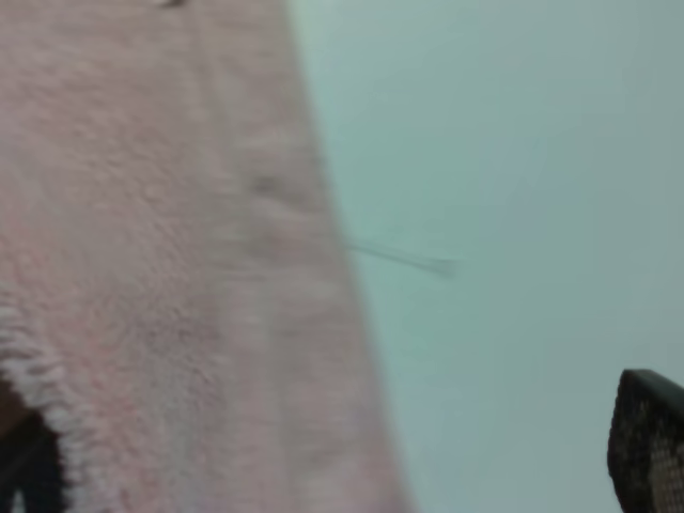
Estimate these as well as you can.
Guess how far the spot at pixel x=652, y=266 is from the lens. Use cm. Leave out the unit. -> 25.8
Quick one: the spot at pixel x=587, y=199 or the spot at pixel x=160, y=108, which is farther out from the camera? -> spot at pixel x=587, y=199
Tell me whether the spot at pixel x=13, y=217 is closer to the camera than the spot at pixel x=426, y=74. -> yep
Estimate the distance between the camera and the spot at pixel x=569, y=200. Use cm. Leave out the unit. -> 23.8
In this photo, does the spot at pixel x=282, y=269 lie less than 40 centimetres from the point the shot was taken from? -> yep
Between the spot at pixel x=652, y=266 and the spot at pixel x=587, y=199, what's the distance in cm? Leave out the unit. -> 4.3
